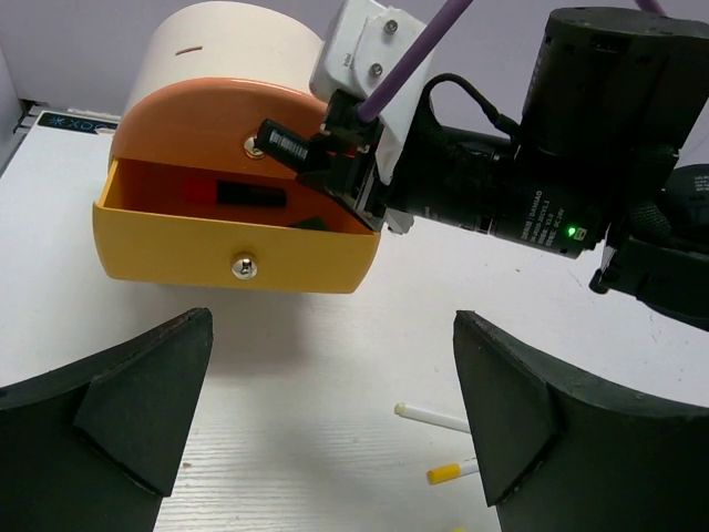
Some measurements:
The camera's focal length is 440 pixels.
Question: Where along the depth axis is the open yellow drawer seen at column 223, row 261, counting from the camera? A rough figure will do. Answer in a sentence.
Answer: From where the picture was taken, the open yellow drawer seen at column 223, row 261 is about 356 mm away.

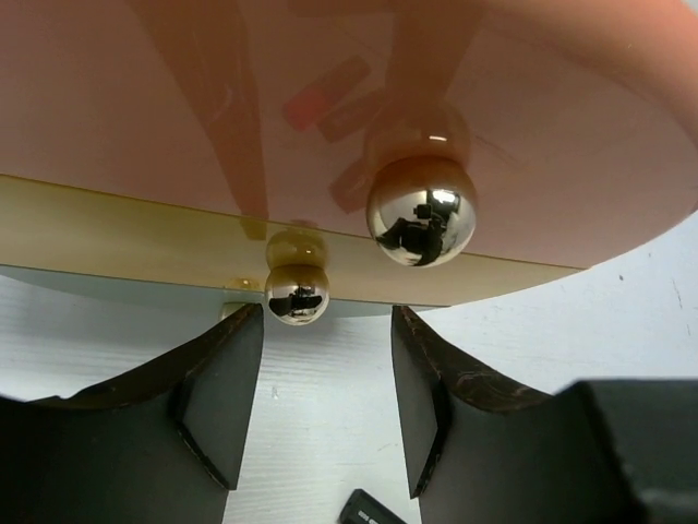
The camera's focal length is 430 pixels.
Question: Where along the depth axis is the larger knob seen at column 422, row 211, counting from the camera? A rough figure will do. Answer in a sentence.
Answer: From where the picture was taken, the larger knob seen at column 422, row 211 is about 79 mm away.

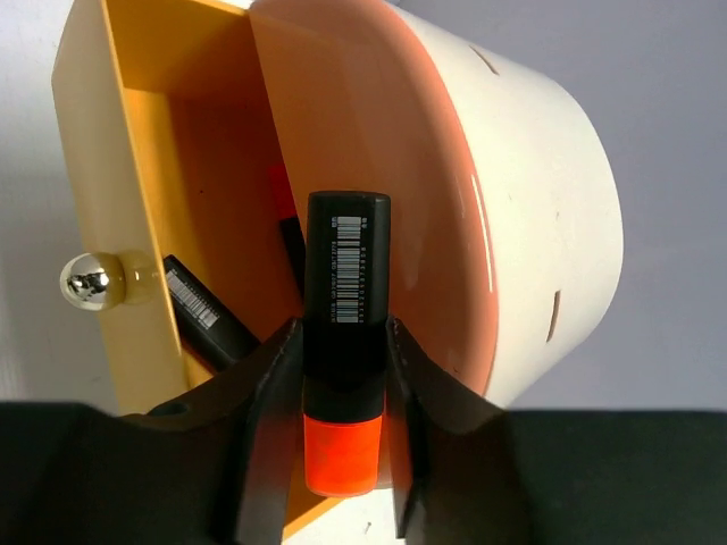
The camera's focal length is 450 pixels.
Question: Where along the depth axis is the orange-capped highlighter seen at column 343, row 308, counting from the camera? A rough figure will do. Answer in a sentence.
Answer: From where the picture was taken, the orange-capped highlighter seen at column 343, row 308 is about 132 mm away.

